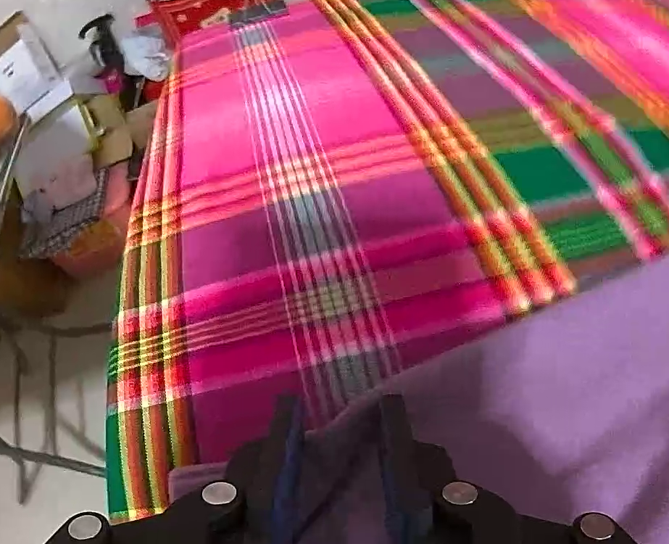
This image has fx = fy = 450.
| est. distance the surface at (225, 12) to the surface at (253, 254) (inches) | 37.7 |
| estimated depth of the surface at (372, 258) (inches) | 6.5 |
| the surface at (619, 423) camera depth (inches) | 4.2 |
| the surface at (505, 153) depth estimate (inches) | 7.2 |
